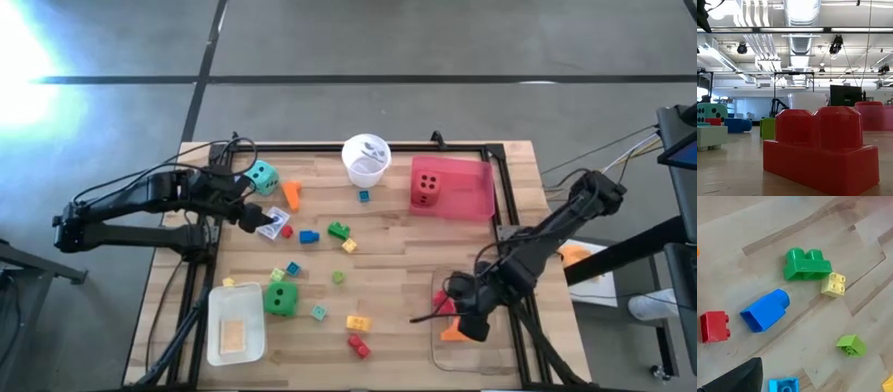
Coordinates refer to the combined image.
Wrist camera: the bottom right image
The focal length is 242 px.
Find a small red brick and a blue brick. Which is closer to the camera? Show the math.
Small red brick: pixel (714, 326), depth ≈ 25.3 cm
Blue brick: pixel (764, 309), depth ≈ 28.5 cm
Compare the depths: 25.3 < 28.5
Closer: small red brick
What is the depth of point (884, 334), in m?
0.45
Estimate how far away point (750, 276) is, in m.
0.31
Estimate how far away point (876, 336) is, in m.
0.44
